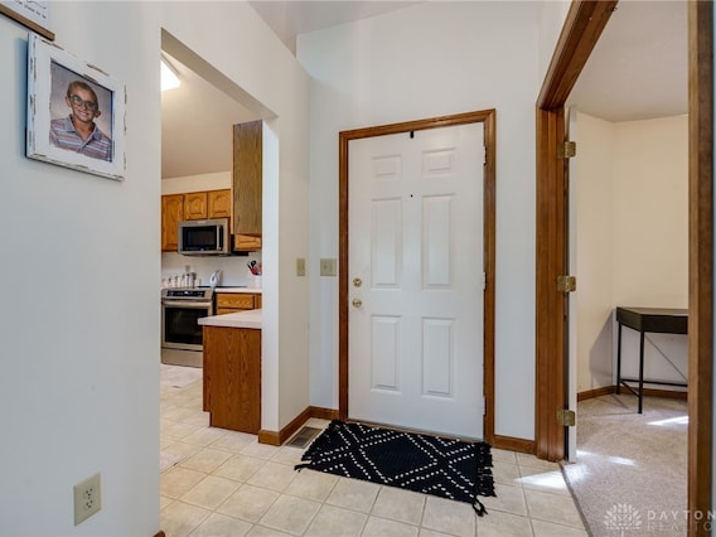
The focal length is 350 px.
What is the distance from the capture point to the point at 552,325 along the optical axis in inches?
78.8

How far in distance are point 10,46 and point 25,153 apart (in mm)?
268

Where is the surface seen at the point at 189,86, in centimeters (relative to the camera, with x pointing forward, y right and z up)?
(317, -157, 169)

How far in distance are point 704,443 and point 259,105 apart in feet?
7.15

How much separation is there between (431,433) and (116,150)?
2.26 m

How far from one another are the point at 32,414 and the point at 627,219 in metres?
3.97

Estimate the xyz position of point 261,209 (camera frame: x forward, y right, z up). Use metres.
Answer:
(2.42, -0.68, 0.41)

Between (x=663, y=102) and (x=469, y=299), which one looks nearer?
(x=469, y=299)

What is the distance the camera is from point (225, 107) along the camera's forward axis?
3.52 meters

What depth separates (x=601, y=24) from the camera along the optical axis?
4.48 ft

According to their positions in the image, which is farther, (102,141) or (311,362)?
(311,362)

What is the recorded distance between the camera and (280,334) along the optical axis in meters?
2.16

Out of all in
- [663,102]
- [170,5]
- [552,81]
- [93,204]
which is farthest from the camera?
[663,102]

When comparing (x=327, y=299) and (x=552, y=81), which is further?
(x=327, y=299)

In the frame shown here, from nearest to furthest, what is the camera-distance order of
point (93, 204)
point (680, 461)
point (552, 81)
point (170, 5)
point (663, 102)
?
point (93, 204) → point (170, 5) → point (552, 81) → point (680, 461) → point (663, 102)

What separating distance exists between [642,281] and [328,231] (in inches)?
109

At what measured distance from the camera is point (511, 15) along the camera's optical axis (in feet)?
7.08

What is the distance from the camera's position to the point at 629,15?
1.96 metres

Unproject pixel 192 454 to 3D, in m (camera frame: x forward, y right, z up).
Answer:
(1.99, -0.97, -1.09)

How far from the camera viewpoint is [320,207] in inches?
99.0

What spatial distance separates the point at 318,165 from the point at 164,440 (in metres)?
2.10

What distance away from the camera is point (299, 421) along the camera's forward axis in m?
2.36

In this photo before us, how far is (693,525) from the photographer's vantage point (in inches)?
27.1
